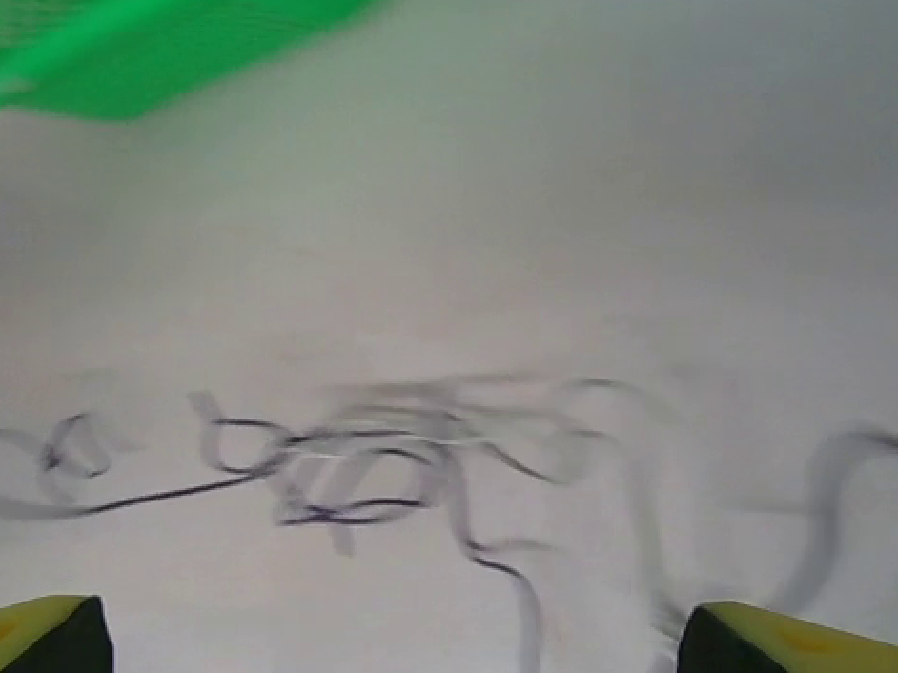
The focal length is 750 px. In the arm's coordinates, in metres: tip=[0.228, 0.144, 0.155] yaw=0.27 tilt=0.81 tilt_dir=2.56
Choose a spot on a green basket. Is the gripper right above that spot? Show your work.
Green basket: at (84, 14)
Spot straight below the gripper: (680, 533)
Gap right in the picture ≈ -0.154 m
Gap up in the picture ≈ 0.161 m
Picture right, in the arm's axes = (cos(yaw), sin(yaw)) = (cos(0.27), sin(0.27)) = (0.964, 0.267)
Picture up, in the arm's axes = (-sin(yaw), cos(yaw)) = (-0.267, 0.964)
Move = gap right × picture right + gap up × picture up = -0.154 × (0.964, 0.267) + 0.161 × (-0.267, 0.964) = (-0.191, 0.114) m
Goal = tip + move = (0.228, 0.144) + (-0.191, 0.114) = (0.037, 0.258) m
Length of the move = √((-0.191)² + 0.114²) = 0.222 m
Lined up (within 0.02 m)? 0.222 ≥ 0.02, so no
